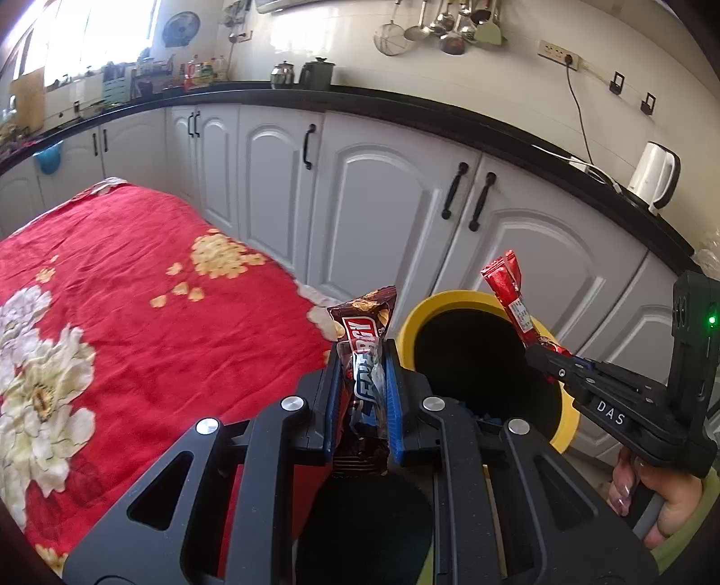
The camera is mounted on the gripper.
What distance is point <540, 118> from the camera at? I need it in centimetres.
Approximately 69.4 cm.
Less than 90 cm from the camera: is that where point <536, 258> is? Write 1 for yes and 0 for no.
1
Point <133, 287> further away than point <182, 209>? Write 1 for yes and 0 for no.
0
